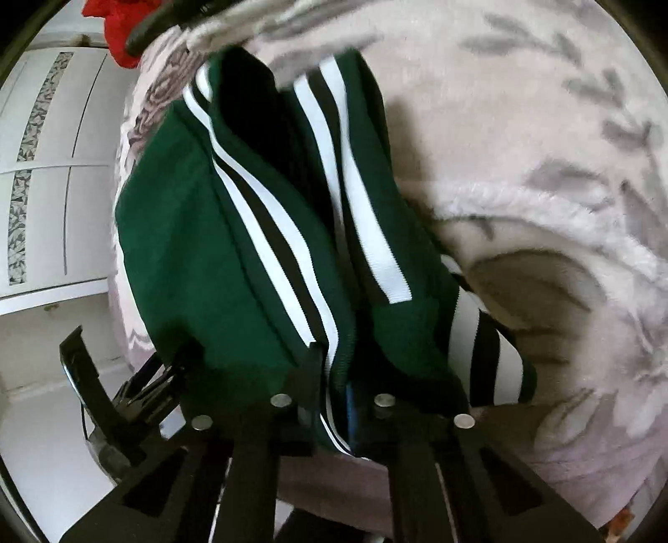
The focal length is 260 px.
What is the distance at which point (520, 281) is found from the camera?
0.156 m

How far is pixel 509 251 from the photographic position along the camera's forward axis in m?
0.159

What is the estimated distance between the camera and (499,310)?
0.524ft

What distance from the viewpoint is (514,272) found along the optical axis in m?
0.158

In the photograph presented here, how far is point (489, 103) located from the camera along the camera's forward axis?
0.151 metres

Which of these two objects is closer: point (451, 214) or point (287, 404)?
point (287, 404)

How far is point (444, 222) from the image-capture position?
0.176 metres

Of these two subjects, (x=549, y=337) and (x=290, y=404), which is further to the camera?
(x=549, y=337)

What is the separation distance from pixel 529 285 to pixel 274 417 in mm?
190

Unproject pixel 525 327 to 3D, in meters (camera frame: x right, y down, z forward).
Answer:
(0.144, 0.034, 0.153)

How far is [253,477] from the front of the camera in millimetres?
46

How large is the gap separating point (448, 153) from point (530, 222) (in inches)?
3.43

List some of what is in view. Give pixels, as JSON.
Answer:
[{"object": "green garment", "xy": [200, 250]}, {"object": "striped cuff", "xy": [493, 359]}]

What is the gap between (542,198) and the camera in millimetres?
147

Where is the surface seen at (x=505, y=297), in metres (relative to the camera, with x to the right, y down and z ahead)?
(0.126, 0.011, 0.159)

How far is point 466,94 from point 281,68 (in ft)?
0.668

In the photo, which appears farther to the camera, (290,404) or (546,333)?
(546,333)

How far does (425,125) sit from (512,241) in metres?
0.121
